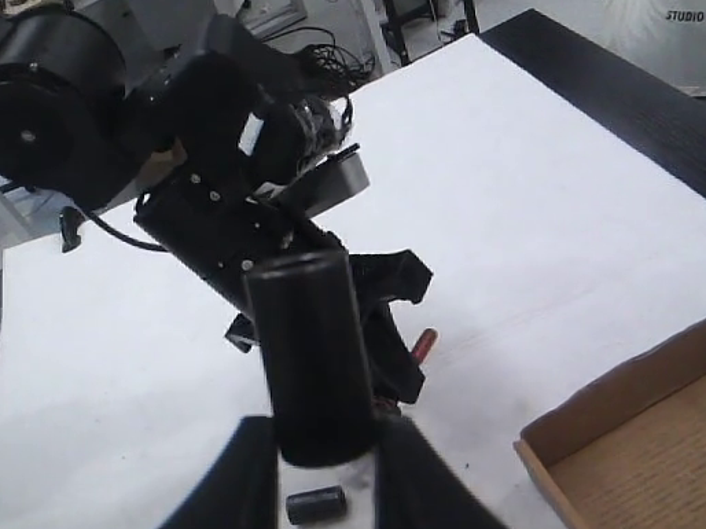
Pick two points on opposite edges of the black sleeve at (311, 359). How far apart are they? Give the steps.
Actual span: about 1.7 cm
Endpoints: (265, 368), (365, 349)
Span in the image = sqrt((365 - 265)^2 + (368 - 349)^2) = 102 px
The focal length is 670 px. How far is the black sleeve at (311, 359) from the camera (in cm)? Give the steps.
Distance = focal length * actual span / span in the image = 670 * 1.7 / 102 = 11.2 cm
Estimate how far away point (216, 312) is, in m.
0.59
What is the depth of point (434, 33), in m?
2.32
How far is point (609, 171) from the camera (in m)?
0.54
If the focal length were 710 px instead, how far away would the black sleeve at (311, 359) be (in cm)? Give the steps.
Distance = focal length * actual span / span in the image = 710 * 1.7 / 102 = 11.8 cm
